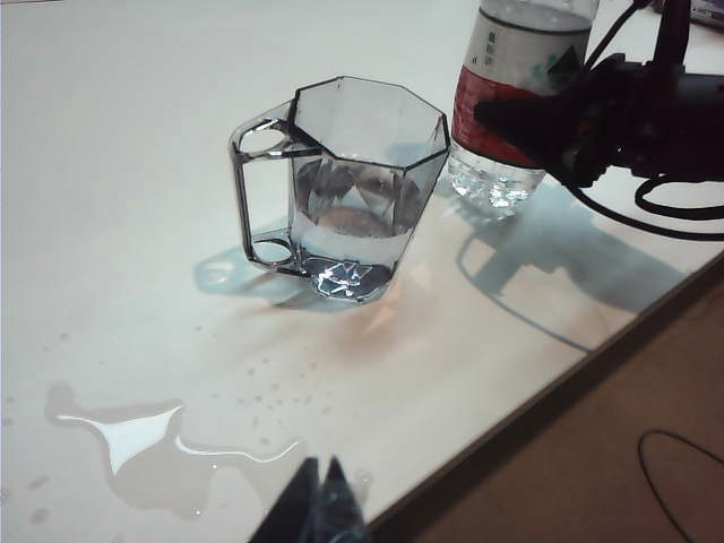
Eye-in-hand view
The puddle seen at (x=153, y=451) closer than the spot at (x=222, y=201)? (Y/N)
Y
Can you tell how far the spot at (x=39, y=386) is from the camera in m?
~0.24m
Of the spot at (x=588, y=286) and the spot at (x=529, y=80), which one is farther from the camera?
the spot at (x=588, y=286)
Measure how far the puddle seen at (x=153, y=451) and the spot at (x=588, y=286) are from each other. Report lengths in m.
~0.28m
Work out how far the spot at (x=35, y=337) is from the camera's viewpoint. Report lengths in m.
~0.26m
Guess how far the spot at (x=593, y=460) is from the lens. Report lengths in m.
~1.09m
